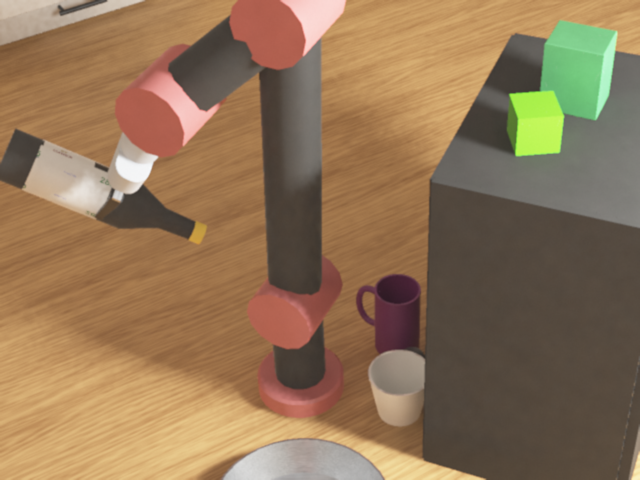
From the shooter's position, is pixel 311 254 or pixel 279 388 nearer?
pixel 311 254

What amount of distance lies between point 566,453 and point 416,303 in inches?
13.04

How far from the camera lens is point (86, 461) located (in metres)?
1.718

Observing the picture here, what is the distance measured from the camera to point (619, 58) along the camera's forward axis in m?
1.562

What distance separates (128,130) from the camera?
1.461m

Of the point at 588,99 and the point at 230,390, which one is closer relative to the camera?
the point at 588,99

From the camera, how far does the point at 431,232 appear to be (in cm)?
142.8

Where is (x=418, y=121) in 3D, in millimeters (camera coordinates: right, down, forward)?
(186, -224, 2318)

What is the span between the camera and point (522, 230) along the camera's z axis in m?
1.372

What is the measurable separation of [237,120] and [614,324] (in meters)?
1.109

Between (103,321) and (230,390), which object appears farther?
(103,321)

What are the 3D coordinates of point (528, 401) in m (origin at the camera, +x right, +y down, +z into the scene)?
(0.262, 0.203, 1.540)

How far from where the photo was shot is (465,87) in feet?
7.874

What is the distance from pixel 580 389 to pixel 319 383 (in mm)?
422

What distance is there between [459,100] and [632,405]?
3.307ft

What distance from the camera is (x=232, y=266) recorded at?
6.633 feet

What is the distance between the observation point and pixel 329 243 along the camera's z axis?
2.057 meters
